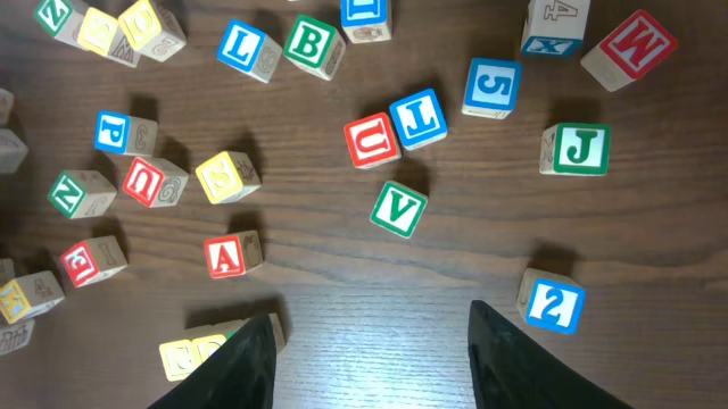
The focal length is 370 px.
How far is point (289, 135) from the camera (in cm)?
28.7
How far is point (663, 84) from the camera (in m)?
0.234
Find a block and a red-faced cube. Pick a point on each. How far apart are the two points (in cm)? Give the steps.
Block: pixel (640, 43), depth ~ 20.8 cm
Red-faced cube: pixel (367, 132), depth ~ 24.4 cm
Offset across the image ~ 16.1 cm
Depth offset = 24.4 - 20.8 = 3.6 cm
Total distance = sqrt(offset across the image**2 + depth offset**2) = sqrt(16.1**2 + 3.6**2) = 16.5 cm
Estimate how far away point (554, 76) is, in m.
0.247
